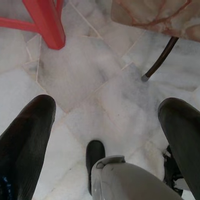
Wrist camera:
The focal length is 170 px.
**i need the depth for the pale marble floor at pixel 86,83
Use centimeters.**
Depth: 65.5 centimeters.

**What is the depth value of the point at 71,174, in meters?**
I'd say 0.611 meters.

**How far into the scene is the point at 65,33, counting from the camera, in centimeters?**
Depth: 67.3 centimeters.

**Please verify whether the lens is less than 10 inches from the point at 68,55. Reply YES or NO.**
NO

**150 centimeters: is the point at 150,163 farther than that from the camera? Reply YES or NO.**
NO

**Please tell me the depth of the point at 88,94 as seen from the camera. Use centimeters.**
Looks like 65.1 centimeters.

